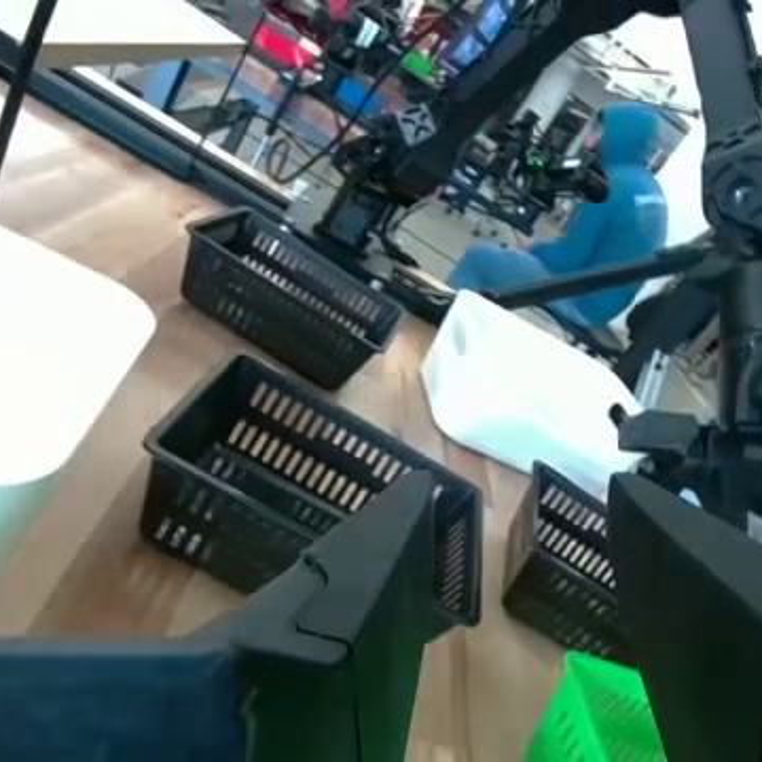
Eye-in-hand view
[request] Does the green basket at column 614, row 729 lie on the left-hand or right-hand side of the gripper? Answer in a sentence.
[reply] In the photo, the green basket at column 614, row 729 is found to the right of the gripper.
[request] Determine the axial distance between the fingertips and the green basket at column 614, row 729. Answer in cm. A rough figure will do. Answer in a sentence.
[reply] The along-axis distance from the fingertips to the green basket at column 614, row 729 works out to 15 cm.
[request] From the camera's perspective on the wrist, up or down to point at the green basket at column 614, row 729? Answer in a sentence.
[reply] In the camera picture, the jaws need to travel toward the green basket at column 614, row 729 by going down.
